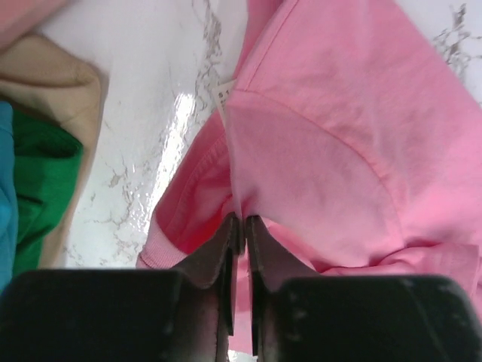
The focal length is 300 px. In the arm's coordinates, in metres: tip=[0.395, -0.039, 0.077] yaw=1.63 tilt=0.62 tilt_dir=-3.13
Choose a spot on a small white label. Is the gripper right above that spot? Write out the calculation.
Small white label: pixel (221, 92)
Where the gripper would land: (240, 196)
Error right in the image ≈ -0.011 m
Error up in the image ≈ 0.064 m
Image right, in the arm's axes = (cos(yaw), sin(yaw)) = (cos(1.63), sin(1.63)) = (-0.059, 0.998)
Image up, in the arm's axes = (-sin(yaw), cos(yaw)) = (-0.998, -0.059)
Move = error right × image right + error up × image up = -0.011 × (-0.059, 0.998) + 0.064 × (-0.998, -0.059) = (-0.063, -0.015) m
Goal = tip + move = (0.395, -0.039) + (-0.063, -0.015) = (0.332, -0.054) m
Length of the move = √((-0.063)² + (-0.015)²) = 0.065 m
Lined up (within 0.02 m)? 0.065 ≥ 0.02, so no
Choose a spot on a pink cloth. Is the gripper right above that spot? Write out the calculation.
Pink cloth: pixel (350, 145)
Where the gripper would land: (240, 196)
Error right in the image ≈ 0.076 m
Error up in the image ≈ 0.029 m
Image right, in the arm's axes = (cos(yaw), sin(yaw)) = (cos(1.63), sin(1.63)) = (-0.059, 0.998)
Image up, in the arm's axes = (-sin(yaw), cos(yaw)) = (-0.998, -0.059)
Move = error right × image right + error up × image up = 0.076 × (-0.059, 0.998) + 0.029 × (-0.998, -0.059) = (-0.033, 0.074) m
Goal = tip + move = (0.395, -0.039) + (-0.033, 0.074) = (0.362, 0.035) m
Length of the move = √((-0.033)² + 0.074²) = 0.081 m
Lined up (within 0.02 m)? 0.081 ≥ 0.02, so no
